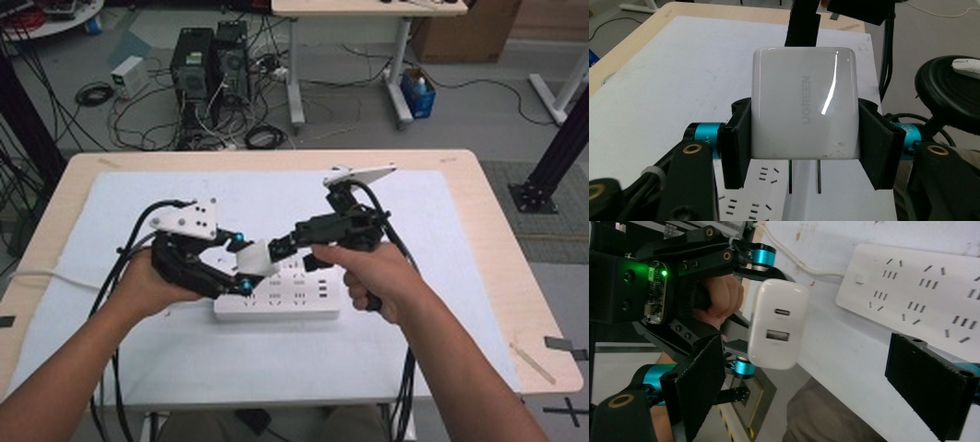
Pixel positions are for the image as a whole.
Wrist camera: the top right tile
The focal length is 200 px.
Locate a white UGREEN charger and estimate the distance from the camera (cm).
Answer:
(803, 108), 9.1 cm

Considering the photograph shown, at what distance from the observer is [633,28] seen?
5.829 feet

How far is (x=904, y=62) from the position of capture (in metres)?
1.438

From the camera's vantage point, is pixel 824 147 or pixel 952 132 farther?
pixel 952 132

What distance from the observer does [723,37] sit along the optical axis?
0.462 m

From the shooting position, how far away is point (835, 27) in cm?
51.5

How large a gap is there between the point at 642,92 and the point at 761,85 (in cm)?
36.2

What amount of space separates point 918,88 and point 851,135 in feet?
2.294

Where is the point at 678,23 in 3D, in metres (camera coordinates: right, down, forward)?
(-0.268, -0.221, 0.504)

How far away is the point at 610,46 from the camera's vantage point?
1634mm

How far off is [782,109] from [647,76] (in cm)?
39.9

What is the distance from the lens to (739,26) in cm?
49.0

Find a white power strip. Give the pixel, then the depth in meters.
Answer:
(756, 197), 0.222 meters

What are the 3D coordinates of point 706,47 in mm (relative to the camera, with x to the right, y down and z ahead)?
(-172, -139, 439)

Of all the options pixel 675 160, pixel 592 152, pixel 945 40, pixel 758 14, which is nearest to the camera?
pixel 675 160

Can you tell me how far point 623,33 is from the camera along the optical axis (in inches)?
68.48

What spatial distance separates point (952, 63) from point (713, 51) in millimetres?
742

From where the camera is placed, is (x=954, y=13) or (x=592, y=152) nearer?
(x=592, y=152)

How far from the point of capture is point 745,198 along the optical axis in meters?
0.221
